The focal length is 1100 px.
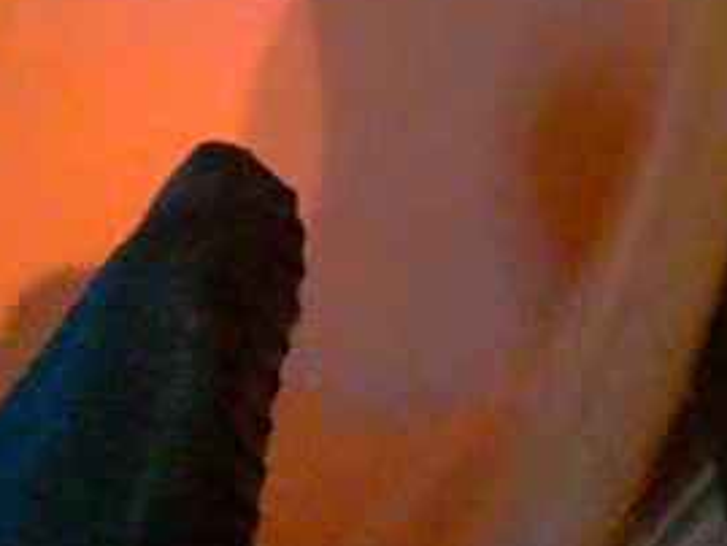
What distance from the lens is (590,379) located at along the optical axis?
0.065m

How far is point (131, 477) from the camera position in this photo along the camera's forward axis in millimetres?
63

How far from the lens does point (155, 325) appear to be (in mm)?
72

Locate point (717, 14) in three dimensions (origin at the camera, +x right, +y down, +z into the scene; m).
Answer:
(0.020, -0.015, 0.060)

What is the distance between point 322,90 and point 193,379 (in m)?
0.116

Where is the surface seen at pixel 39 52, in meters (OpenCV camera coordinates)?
(-0.063, -0.043, 0.205)

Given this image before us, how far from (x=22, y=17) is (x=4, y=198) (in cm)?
3.6

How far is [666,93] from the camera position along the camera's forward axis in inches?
2.53

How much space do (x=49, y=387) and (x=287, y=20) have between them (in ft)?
0.441

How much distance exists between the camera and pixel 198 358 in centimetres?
7.0

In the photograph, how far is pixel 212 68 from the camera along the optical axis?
0.200 m

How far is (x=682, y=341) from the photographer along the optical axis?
0.064m

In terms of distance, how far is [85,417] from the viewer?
0.219ft

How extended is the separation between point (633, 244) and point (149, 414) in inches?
1.21

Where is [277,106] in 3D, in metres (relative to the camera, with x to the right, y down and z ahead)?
(-0.016, -0.030, 0.189)

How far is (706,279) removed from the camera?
0.065 m

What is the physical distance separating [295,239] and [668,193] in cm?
3.8
